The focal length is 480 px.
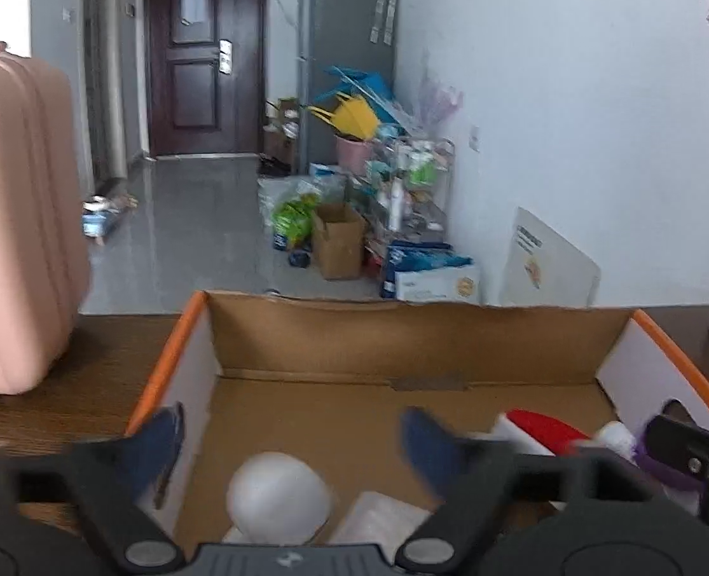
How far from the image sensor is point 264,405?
0.304 meters

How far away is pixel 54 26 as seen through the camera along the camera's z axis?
1.998 meters

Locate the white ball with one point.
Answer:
[278, 494]

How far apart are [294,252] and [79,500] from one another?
7.374ft

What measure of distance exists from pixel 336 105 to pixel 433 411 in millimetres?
2436

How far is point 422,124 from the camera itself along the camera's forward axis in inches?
85.01

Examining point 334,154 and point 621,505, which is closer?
point 621,505

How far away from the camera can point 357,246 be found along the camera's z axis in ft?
6.863

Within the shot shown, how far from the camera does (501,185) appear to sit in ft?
4.854

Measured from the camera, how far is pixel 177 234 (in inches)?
102.17

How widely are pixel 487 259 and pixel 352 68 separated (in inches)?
63.05

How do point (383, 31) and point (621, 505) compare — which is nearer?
point (621, 505)

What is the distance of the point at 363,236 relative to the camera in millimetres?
2103

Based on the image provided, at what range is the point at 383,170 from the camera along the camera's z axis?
197.6cm

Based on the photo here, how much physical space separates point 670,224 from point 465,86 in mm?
1136

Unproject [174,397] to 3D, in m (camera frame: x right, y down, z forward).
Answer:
(-0.091, 0.056, 0.227)

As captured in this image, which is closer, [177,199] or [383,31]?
[383,31]

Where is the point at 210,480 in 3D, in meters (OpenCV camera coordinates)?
(-0.079, 0.108, 0.242)
